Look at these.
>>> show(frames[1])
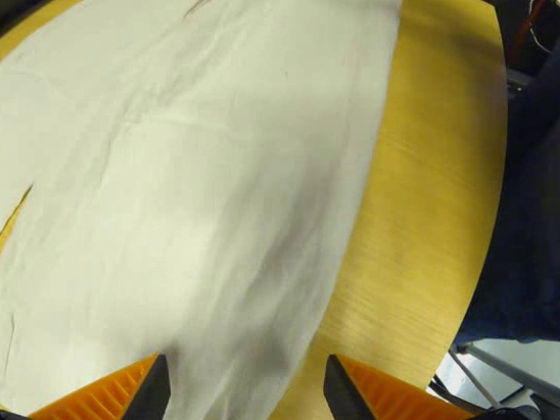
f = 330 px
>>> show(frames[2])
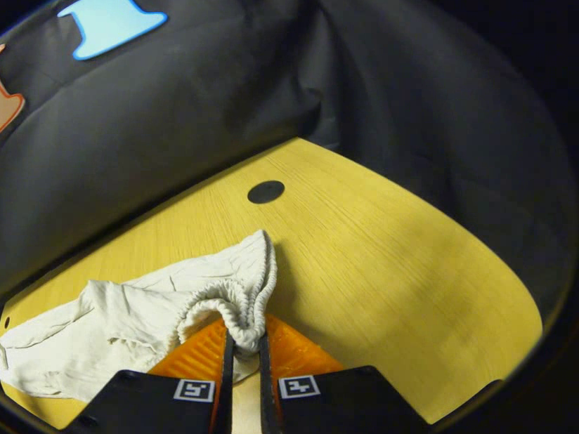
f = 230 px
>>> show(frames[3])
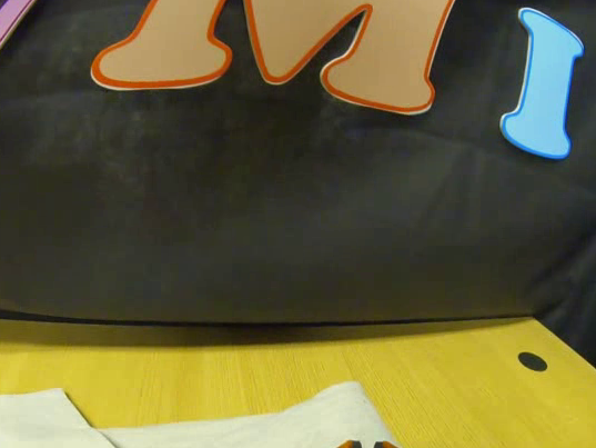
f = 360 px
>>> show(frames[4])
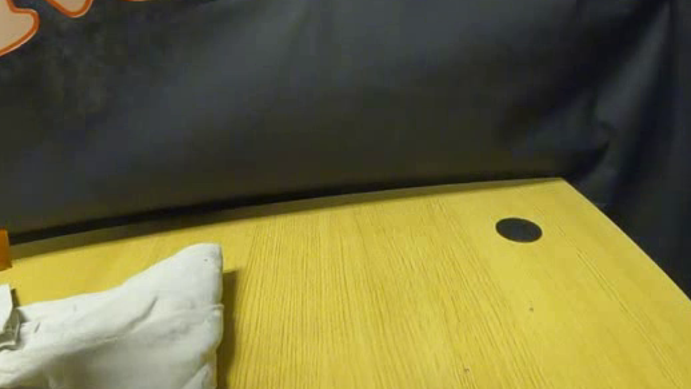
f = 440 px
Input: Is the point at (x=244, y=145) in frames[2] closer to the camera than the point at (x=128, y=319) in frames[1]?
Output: No
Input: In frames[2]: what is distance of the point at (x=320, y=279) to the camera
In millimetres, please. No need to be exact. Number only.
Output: 193
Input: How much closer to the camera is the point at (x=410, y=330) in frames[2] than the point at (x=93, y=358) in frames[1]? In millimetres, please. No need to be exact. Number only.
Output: 33
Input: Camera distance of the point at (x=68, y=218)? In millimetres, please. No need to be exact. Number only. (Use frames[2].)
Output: 215
